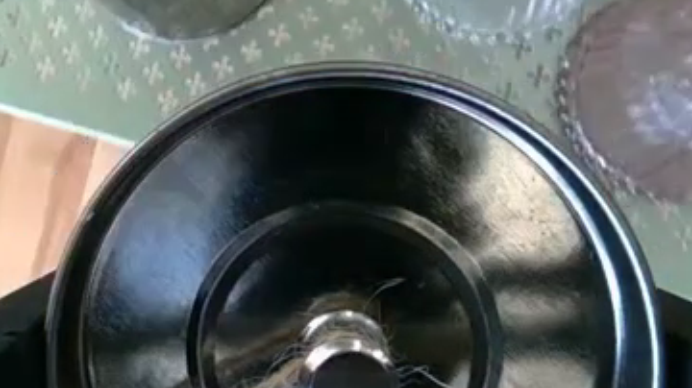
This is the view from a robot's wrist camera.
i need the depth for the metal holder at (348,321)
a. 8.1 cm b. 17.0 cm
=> a
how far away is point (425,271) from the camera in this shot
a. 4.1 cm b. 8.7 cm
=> b
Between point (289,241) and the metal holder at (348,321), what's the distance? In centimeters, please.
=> 1.4 cm.
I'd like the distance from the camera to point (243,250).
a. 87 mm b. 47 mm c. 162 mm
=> a
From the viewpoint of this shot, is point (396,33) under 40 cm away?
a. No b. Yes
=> b
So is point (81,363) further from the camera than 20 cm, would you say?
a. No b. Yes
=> a
